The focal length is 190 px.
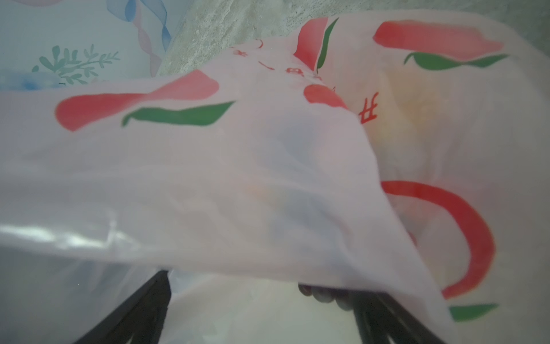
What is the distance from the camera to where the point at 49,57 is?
1.122ft

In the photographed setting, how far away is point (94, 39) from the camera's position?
37.0 cm

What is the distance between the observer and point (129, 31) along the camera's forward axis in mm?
402

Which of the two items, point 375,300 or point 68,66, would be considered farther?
point 68,66

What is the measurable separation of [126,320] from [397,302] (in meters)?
0.096

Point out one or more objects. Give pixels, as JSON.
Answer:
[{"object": "dark purple grapes", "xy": [323, 294]}]

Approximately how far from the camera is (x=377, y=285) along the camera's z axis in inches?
3.06

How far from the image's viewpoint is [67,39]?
1.128ft

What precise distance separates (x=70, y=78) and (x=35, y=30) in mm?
79

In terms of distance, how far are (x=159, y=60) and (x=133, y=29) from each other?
7.7 centimetres

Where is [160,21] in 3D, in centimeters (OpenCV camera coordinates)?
(-22.9, -31.4, 43.0)

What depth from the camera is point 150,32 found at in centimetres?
42.9

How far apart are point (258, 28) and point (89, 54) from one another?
1.115ft

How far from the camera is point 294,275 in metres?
0.087

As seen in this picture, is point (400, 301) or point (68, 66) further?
point (68, 66)

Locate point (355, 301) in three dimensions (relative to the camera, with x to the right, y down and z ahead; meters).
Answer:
(0.044, 0.057, 0.091)

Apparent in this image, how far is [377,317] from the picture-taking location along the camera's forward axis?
0.075 meters
